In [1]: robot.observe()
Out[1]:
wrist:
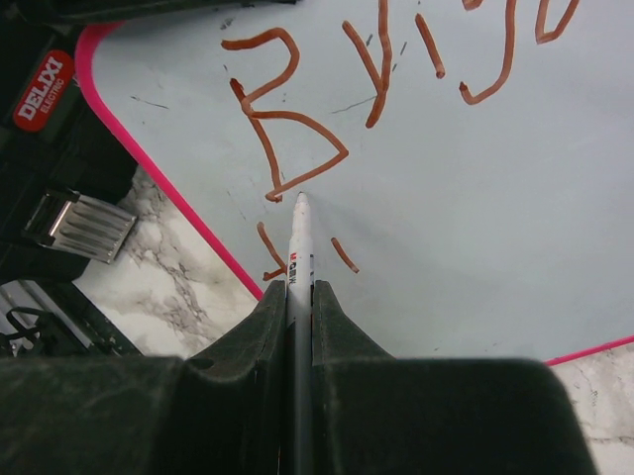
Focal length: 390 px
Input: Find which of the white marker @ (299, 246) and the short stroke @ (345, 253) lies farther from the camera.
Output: short stroke
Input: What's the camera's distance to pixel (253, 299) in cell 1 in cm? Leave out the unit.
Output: 38.3
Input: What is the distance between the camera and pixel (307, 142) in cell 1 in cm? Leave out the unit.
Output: 16.8
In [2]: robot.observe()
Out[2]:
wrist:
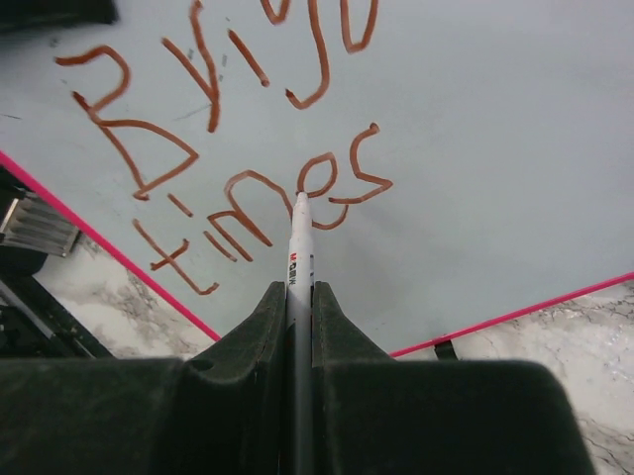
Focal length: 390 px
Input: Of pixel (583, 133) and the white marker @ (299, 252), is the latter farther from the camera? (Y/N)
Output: N.
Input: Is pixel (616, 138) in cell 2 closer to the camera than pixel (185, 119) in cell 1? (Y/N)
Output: N.
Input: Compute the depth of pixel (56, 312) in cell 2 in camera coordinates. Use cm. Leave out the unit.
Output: 47.5
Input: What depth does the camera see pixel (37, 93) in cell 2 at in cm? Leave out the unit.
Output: 16.0
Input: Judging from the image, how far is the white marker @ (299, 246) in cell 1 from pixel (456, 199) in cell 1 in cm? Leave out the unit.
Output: 8.5
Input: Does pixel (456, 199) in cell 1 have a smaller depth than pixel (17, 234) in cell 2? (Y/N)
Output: Y.
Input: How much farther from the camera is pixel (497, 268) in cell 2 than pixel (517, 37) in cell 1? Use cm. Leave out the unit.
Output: 9.4
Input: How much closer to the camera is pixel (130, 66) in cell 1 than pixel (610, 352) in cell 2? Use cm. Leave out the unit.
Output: 11.5
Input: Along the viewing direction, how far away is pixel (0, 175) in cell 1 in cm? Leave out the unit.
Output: 34.0
